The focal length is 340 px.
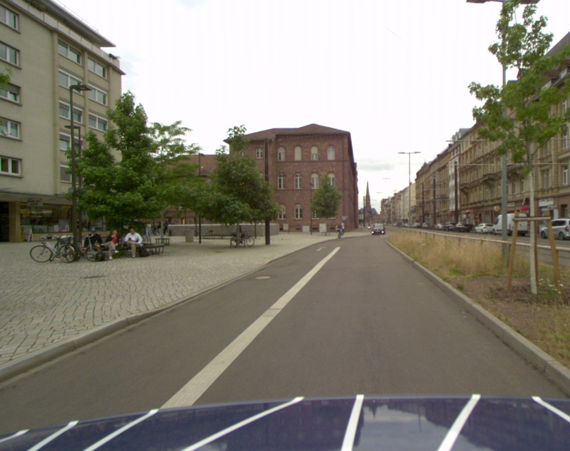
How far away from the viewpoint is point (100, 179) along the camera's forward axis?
17636 millimetres

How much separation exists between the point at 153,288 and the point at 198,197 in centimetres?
1300

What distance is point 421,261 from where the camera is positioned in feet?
37.9

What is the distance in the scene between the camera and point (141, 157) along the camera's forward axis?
18.3m

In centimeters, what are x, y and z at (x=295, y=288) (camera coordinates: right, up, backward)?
(38, -162, -894)

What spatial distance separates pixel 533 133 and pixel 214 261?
43.4 ft

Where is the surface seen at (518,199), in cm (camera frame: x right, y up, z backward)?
(3071, 338, -3958)

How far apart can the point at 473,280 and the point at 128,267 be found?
1254cm

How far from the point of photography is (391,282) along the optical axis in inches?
357

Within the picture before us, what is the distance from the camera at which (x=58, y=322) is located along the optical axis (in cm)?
696

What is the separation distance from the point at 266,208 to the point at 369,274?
1340 centimetres

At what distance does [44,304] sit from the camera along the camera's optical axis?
343 inches

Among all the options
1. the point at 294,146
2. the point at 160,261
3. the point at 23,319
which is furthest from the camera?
the point at 294,146

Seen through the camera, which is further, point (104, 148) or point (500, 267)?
point (104, 148)

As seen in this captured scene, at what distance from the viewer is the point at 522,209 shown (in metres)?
38.6

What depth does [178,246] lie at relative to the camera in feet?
86.7

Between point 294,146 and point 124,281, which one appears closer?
point 124,281

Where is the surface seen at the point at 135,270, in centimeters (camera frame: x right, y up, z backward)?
(-508, -163, -1391)

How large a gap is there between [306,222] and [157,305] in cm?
5113

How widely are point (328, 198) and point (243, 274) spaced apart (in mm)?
31215

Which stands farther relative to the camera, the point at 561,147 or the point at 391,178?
the point at 391,178

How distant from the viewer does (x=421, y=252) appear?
12.3m

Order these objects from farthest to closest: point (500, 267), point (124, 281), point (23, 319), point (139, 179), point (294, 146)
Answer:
point (294, 146) → point (139, 179) → point (124, 281) → point (500, 267) → point (23, 319)
